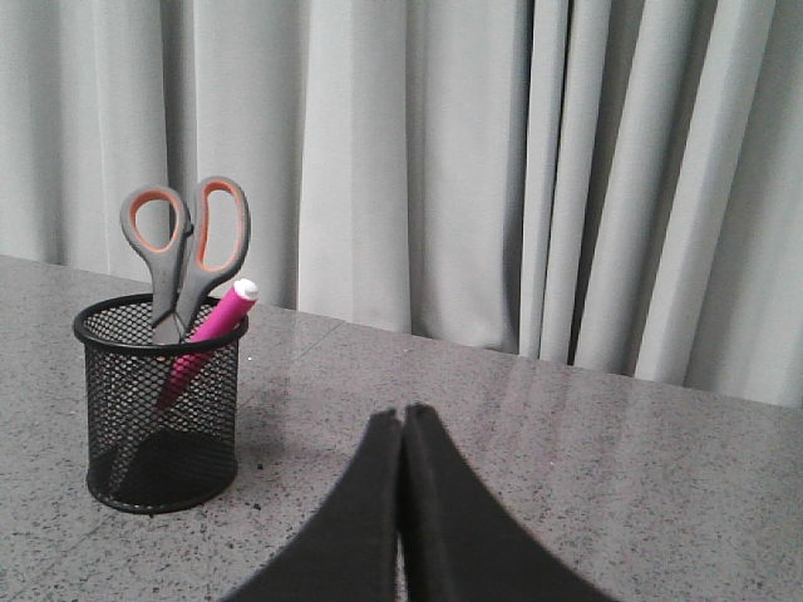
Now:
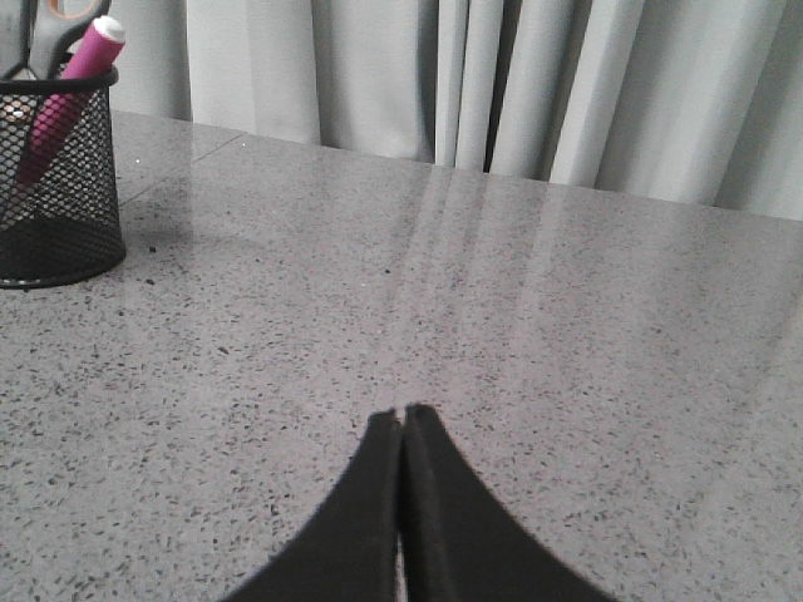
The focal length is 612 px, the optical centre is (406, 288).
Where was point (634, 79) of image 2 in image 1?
[718, 280]
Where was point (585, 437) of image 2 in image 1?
out of view
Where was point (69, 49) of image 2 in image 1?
[210, 293]
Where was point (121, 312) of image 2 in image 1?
[231, 545]
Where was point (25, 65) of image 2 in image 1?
[173, 311]
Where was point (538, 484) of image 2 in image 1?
out of view
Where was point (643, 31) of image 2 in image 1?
[723, 238]
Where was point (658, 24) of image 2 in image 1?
[738, 231]
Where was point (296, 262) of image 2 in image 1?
hidden
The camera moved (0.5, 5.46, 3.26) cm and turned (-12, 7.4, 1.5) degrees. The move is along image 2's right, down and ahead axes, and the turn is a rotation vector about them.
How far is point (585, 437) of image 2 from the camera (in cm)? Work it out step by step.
In image 1: out of view, so can't triangulate
Depth ~ 25.2 cm
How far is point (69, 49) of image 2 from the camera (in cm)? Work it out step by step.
In image 1: (210, 293)
Lens distortion: small
With the camera's turn undone = (210, 293) rotated by (12, -7.4, -1.5) degrees = (112, 166)
Disparity in y = 166 - 49 = 117 px
Pixels from centre = 166 - 288 = -122 px
Depth = (focal length * move down - pixels from centre * move ahead) / disparity = (612 * 5.46 - (-122) * 3.26) / 117 = (3341.52 - (-397.72)) / 117 = 3739.24 / 117 = 32.0 cm
